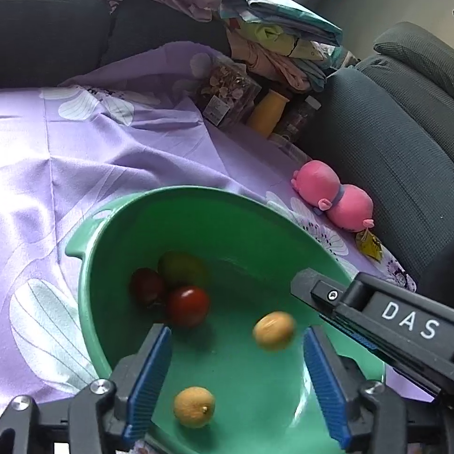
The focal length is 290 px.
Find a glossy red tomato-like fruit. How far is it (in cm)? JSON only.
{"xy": [187, 306], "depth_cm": 20.0}
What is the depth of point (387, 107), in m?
0.648
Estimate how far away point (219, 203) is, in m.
0.225
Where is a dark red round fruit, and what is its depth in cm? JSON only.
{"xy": [146, 285], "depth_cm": 19.9}
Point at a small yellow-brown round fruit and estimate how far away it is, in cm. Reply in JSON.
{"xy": [194, 407], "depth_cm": 14.5}
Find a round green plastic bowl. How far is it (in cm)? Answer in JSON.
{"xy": [241, 449], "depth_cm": 16.0}
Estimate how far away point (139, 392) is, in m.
0.078
